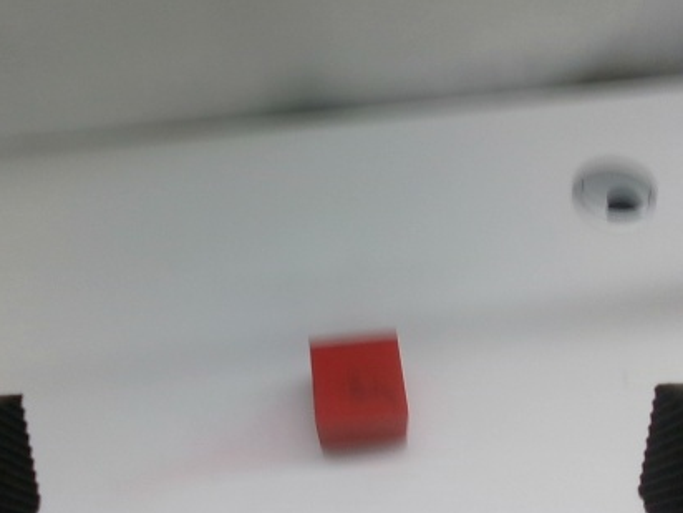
- The red cube @ <357, 372>: how wide?
(1) 0.031 metres (2) 0.119 metres (3) 0.049 metres (4) 0.077 metres
- (3) 0.049 metres
- Camera distance of the red cube @ <357, 372>?
(1) 0.128 metres (2) 0.228 metres (3) 0.406 metres
- (3) 0.406 metres
